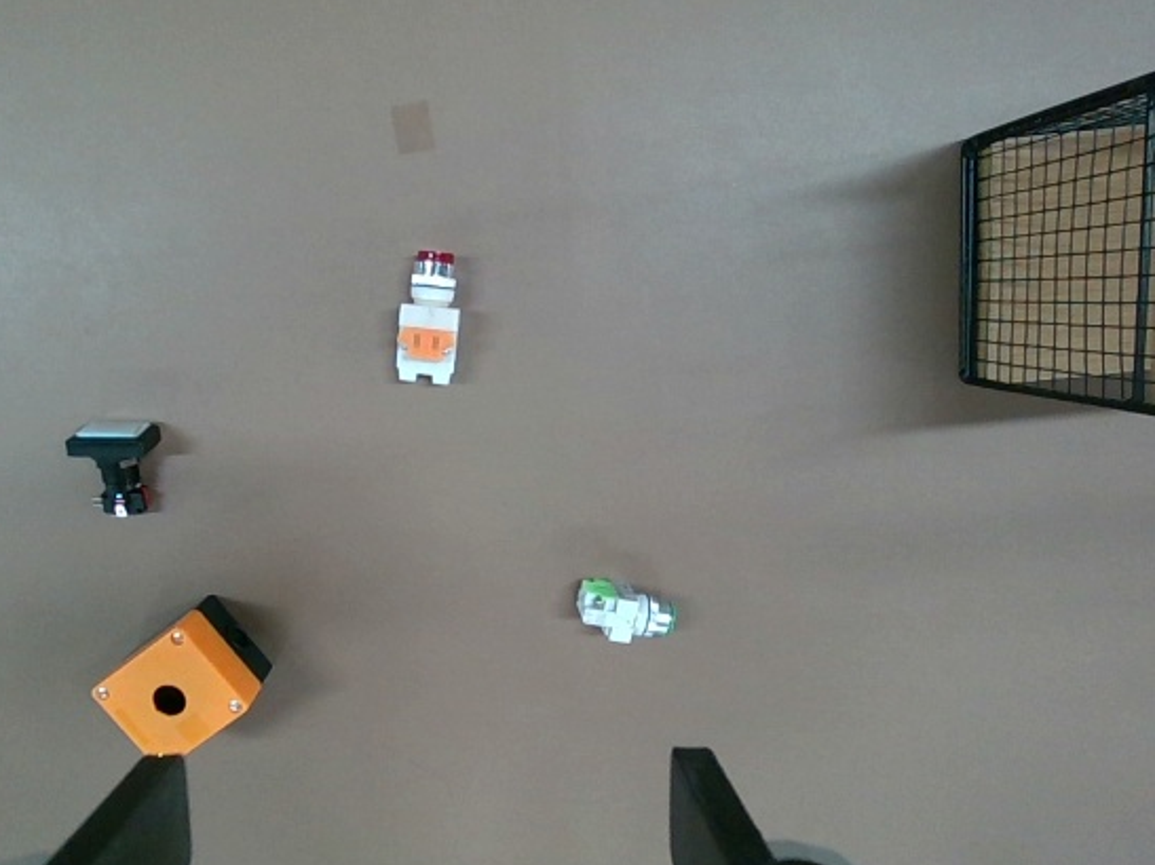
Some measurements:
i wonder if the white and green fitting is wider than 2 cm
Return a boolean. true
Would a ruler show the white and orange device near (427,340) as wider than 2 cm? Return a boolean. true
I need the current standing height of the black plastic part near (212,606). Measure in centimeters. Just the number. 2.0
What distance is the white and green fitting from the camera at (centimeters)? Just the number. 53.9
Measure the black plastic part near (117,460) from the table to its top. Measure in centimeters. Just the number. 3.2
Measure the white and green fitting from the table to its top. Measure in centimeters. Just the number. 3.9
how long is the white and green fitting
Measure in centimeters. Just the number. 6.3
